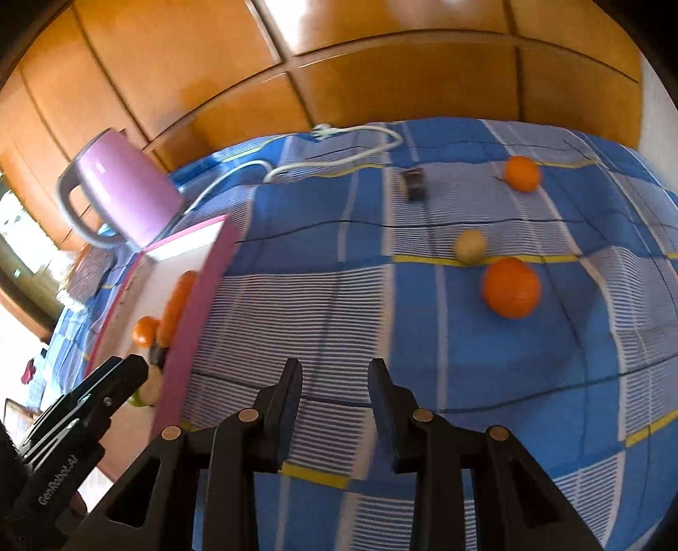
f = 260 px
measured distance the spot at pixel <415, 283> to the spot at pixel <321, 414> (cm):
11.1
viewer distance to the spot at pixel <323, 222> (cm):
25.6
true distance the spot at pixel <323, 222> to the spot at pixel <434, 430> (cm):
22.4
